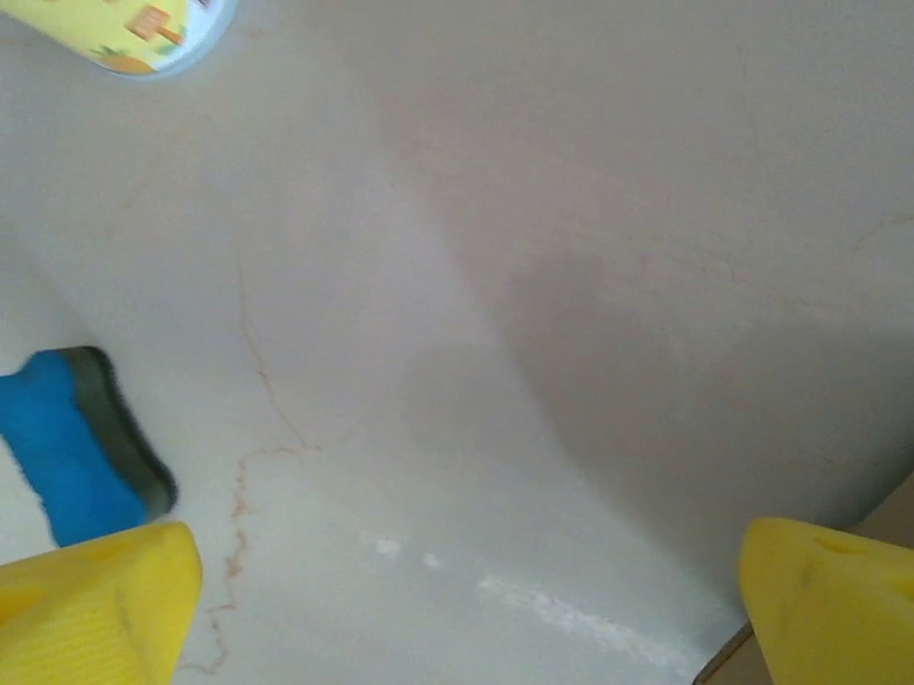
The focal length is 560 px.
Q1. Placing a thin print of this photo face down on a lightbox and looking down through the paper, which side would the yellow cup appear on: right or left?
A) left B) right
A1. B)

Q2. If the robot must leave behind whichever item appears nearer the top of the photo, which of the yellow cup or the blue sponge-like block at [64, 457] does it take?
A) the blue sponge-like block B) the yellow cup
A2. A)

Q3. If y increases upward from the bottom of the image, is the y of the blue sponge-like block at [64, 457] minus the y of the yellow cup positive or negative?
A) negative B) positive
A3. A)

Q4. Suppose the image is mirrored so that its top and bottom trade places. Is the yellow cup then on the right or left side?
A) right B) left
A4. B)

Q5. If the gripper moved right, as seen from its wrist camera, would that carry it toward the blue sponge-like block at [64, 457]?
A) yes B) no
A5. B)

